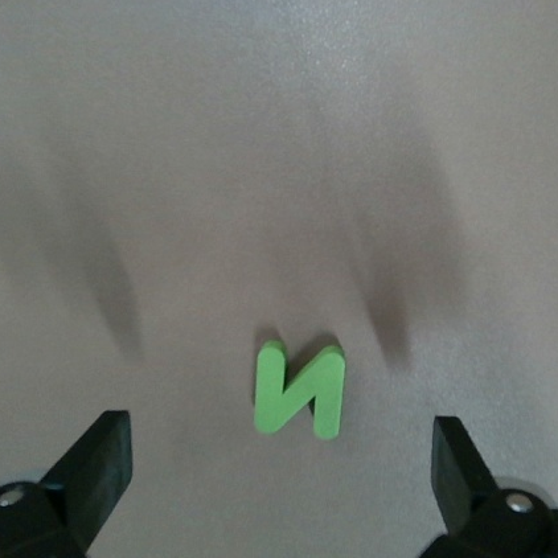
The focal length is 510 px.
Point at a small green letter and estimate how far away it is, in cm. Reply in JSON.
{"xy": [318, 385], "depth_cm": 17.4}
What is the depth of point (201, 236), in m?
0.175
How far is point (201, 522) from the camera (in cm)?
19.3
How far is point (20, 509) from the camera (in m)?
0.100
